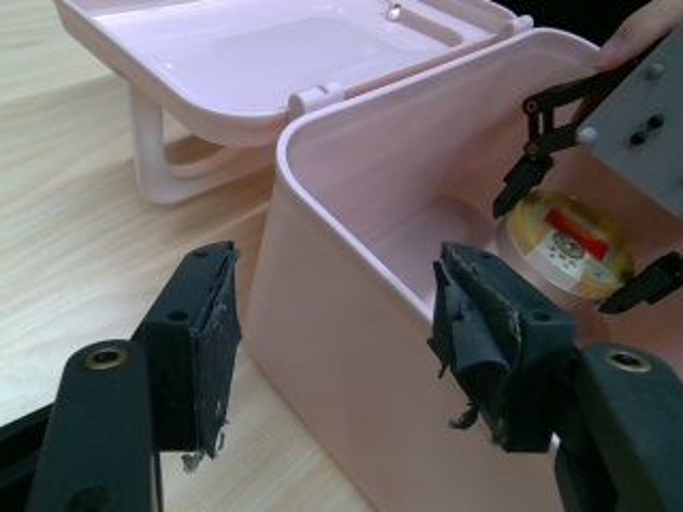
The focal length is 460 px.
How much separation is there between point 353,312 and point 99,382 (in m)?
0.092

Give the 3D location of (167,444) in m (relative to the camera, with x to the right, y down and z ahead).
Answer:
(-0.029, 0.032, 0.075)

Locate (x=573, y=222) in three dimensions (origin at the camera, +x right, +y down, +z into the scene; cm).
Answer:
(12.6, -1.8, 26.7)

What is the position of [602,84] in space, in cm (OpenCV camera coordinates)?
(11.8, -7.8, 22.0)

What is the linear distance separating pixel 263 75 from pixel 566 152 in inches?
7.20

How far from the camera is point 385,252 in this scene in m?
0.296

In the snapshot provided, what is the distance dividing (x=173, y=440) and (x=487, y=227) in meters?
0.300

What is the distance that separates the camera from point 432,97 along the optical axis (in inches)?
8.47

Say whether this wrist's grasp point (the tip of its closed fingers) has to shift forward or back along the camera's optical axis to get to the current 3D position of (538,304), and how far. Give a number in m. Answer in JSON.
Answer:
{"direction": "back", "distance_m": 0.031}

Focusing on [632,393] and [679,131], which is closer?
[632,393]

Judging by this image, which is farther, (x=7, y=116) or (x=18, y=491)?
(x=7, y=116)

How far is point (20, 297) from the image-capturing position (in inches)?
8.36

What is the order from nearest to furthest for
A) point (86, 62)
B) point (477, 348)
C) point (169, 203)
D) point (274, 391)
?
point (477, 348)
point (274, 391)
point (169, 203)
point (86, 62)

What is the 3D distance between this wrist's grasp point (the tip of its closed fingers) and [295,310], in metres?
0.062

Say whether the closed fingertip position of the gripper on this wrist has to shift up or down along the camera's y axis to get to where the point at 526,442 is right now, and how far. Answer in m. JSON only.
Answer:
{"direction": "down", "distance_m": 0.026}

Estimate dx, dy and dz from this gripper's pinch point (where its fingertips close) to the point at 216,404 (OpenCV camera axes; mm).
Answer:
(-22, 20, -32)

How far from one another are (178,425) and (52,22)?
39.5cm

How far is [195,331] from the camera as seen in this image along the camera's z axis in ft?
0.234

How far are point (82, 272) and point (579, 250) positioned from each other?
0.262 metres

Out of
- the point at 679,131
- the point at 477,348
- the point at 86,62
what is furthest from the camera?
the point at 86,62

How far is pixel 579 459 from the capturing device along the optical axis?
7.4cm

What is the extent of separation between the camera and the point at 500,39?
0.253m

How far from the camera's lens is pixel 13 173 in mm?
252

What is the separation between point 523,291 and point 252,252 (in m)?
0.203

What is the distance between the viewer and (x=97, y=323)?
217 mm

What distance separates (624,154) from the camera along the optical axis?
0.179 meters
